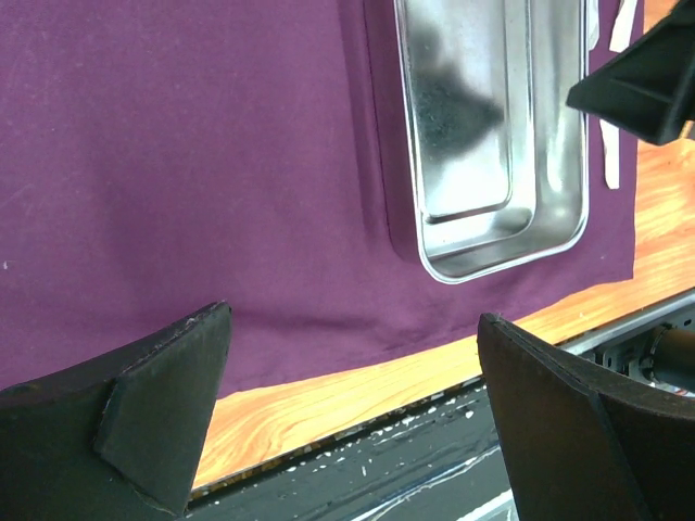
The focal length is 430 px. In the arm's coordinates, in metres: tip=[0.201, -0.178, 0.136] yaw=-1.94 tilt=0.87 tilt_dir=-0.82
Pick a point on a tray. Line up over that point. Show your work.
Tray: pixel (483, 143)
Where the gripper would land: (264, 272)
Error right in the image ≈ 0.169 m
Error up in the image ≈ 0.091 m
Image right, in the arm's axes = (cos(yaw), sin(yaw)) = (cos(-1.94), sin(-1.94)) = (-0.361, -0.933)
Image up, in the arm's axes = (-sin(yaw), cos(yaw)) = (0.933, -0.361)
Move = error right × image right + error up × image up = 0.169 × (-0.361, -0.933) + 0.091 × (0.933, -0.361) = (0.024, -0.191) m
Target = tip + move = (0.201, -0.178) + (0.024, -0.191) = (0.225, -0.369) m
Length of the move = √(0.024² + (-0.191)²) = 0.193 m
Lined up already (within 0.02 m)? 0.193 ≥ 0.02, so no
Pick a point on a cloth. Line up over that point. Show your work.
Cloth: pixel (189, 151)
Where the gripper would land: (264, 272)
Error right in the image ≈ -0.042 m
Error up in the image ≈ 0.069 m
Image right, in the arm's axes = (cos(yaw), sin(yaw)) = (cos(-1.94), sin(-1.94)) = (-0.361, -0.933)
Image up, in the arm's axes = (-sin(yaw), cos(yaw)) = (0.933, -0.361)
Move = error right × image right + error up × image up = -0.042 × (-0.361, -0.933) + 0.069 × (0.933, -0.361) = (0.080, 0.014) m
Target = tip + move = (0.201, -0.178) + (0.080, 0.014) = (0.281, -0.164) m
Length of the move = √(0.080² + 0.014²) = 0.081 m
Lined up already (within 0.02 m)? 0.081 ≥ 0.02, so no
